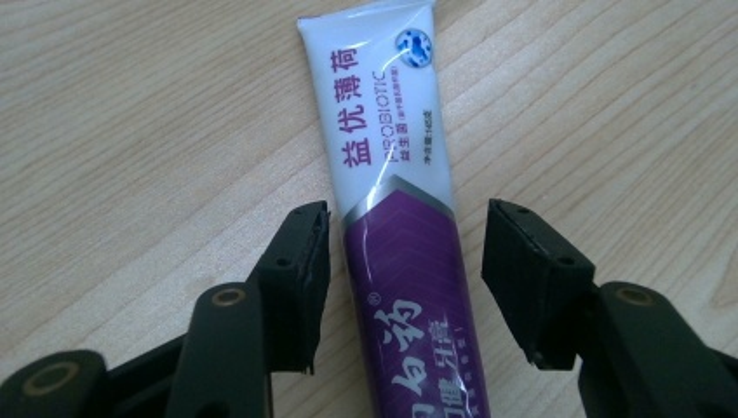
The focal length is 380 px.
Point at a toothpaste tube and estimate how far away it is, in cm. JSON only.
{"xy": [368, 40], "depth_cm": 11.5}
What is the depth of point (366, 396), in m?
0.121
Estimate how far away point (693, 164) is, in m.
0.133
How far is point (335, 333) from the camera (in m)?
0.122
